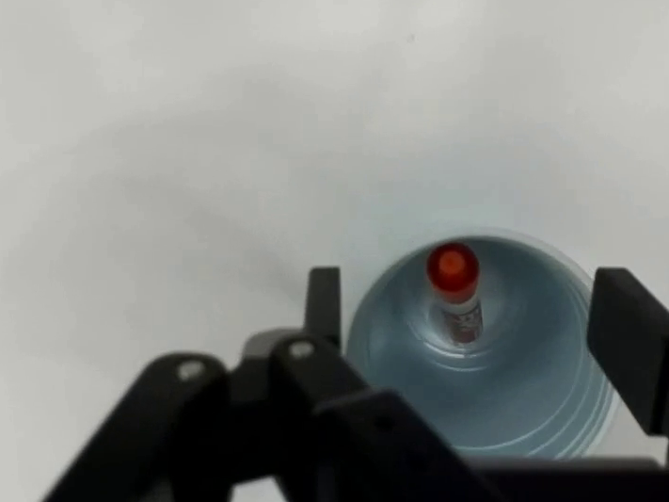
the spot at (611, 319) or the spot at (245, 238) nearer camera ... the spot at (611, 319)
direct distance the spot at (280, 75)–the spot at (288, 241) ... 84 mm
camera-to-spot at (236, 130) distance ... 351 mm
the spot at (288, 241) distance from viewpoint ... 359 mm
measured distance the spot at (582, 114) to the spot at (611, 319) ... 208 mm
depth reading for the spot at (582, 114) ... 334 mm
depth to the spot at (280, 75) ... 344 mm
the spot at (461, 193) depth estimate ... 346 mm
